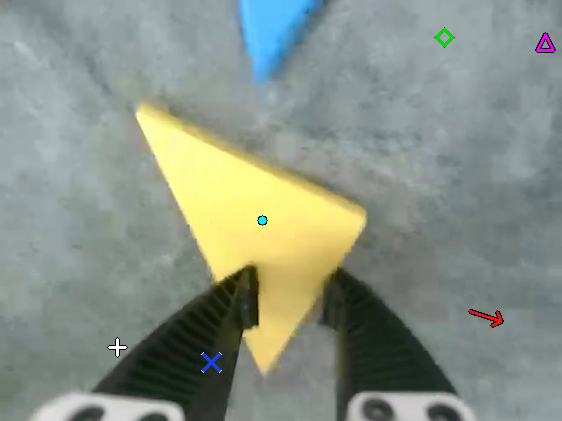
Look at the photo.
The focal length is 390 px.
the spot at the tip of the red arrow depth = 13.5 centimetres
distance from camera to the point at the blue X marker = 8.7 centimetres
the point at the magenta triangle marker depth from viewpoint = 9.5 centimetres
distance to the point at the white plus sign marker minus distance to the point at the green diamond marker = 4.8 centimetres
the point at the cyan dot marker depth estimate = 11.0 centimetres
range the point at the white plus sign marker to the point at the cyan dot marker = 8.0 centimetres
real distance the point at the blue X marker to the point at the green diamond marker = 9.3 centimetres
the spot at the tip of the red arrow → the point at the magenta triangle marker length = 8.9 centimetres
